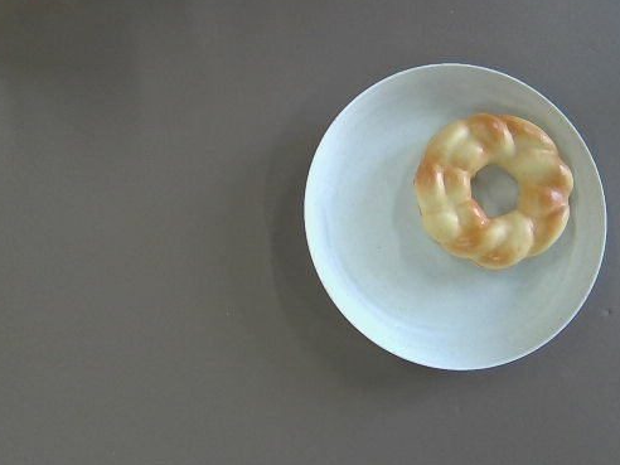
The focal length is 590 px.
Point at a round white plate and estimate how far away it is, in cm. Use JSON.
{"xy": [444, 313], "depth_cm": 38.1}
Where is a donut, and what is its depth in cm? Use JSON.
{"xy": [508, 143], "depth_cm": 37.9}
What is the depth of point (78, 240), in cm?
37.7
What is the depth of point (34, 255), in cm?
37.4
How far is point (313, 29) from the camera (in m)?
0.406
